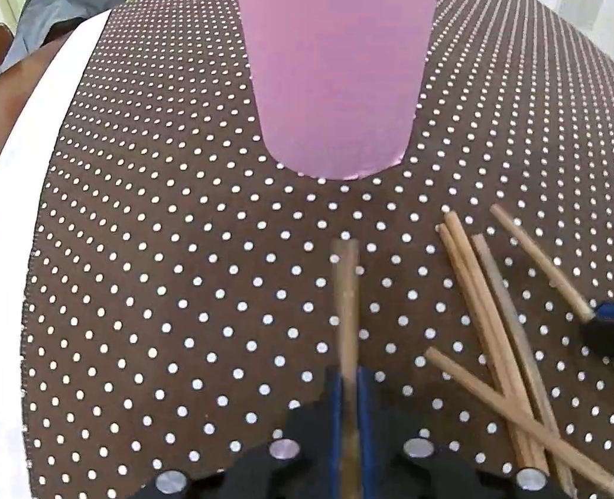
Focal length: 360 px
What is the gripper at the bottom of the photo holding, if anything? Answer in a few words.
a thin wooden stick
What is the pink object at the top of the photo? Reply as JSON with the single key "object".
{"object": "cup"}
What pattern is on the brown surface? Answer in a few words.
white polka dots
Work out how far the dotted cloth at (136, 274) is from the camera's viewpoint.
Roughly 159 mm.
